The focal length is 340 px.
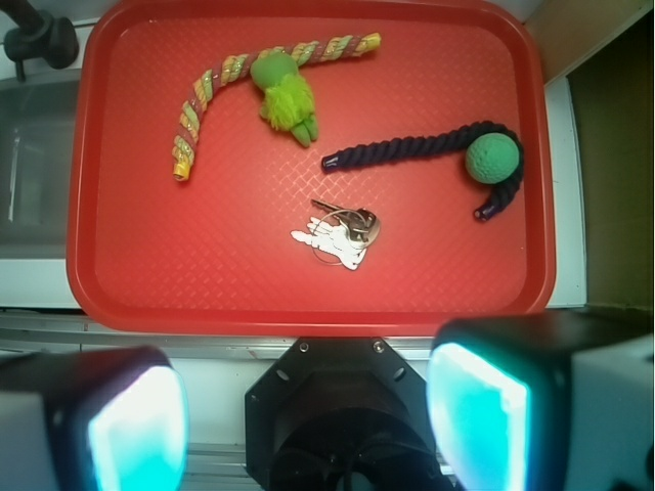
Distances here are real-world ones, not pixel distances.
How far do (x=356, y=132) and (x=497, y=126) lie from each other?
0.124 meters

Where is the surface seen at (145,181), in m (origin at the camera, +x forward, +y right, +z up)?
(0.283, -0.141, 0.059)

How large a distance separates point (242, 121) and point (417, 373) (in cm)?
25.7

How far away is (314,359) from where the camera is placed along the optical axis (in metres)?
0.266

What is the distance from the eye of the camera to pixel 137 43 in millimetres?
292

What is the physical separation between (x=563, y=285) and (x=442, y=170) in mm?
156

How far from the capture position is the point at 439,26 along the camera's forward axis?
0.302 m

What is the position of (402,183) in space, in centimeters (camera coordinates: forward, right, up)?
(28.9, 7.9, 5.7)

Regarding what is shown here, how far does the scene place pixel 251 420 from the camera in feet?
0.868

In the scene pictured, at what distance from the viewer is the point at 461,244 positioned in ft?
0.946

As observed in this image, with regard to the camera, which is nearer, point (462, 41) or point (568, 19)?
point (568, 19)

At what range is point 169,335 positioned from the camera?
11.06 inches

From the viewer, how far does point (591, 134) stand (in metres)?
0.290

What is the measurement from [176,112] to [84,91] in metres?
0.083

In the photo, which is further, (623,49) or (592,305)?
(592,305)

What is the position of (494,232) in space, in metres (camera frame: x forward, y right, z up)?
(0.290, 0.161, 0.016)

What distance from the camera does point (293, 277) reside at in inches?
11.08

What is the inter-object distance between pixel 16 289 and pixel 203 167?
0.206 metres

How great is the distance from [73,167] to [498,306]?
381mm

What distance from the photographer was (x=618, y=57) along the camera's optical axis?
0.812 ft
